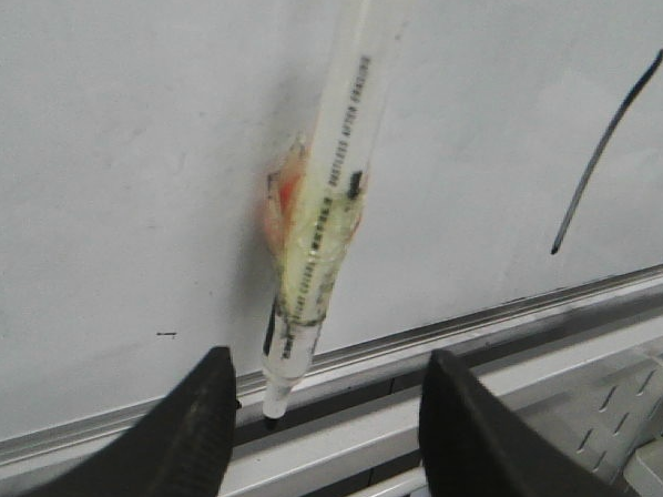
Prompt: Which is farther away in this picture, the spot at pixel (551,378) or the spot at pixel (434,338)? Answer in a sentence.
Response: Checking the spot at pixel (551,378) against the spot at pixel (434,338), the farther from the camera turns out to be the spot at pixel (551,378).

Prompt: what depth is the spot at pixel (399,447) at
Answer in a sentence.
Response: The distance between the camera and the spot at pixel (399,447) comes out to 0.248m.

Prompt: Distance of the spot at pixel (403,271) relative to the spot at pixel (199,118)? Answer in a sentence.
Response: A string stretched from the spot at pixel (199,118) to the spot at pixel (403,271) would measure 0.092m.

